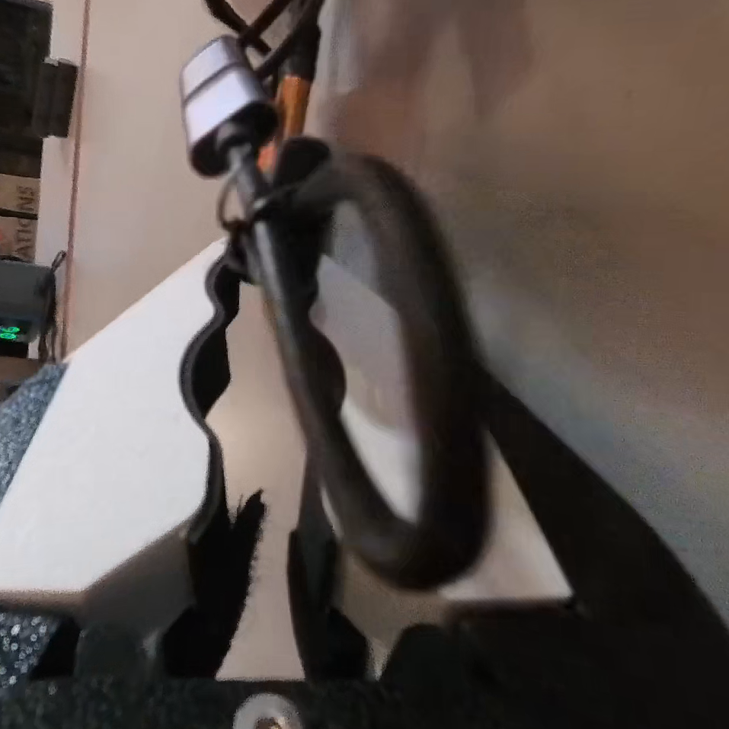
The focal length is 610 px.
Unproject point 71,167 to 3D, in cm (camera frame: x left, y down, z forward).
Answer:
(22.9, -15.2, 42.6)

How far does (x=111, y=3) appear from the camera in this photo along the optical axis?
34.5 cm

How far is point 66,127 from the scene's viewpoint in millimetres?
437

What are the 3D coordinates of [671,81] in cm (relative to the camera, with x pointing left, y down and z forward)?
(-4.2, -4.1, 9.2)

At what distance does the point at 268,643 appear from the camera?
0.175m

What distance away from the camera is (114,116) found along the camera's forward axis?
330 mm

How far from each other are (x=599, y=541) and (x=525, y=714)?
0.083 ft

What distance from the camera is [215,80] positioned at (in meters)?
0.110

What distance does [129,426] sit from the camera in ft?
0.263

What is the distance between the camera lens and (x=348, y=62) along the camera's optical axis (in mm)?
151

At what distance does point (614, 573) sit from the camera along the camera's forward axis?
2.92 inches

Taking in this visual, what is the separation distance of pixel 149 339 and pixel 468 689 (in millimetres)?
64

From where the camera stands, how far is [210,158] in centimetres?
10.7

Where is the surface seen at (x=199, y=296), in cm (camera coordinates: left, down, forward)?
(3.1, -1.3, 10.6)
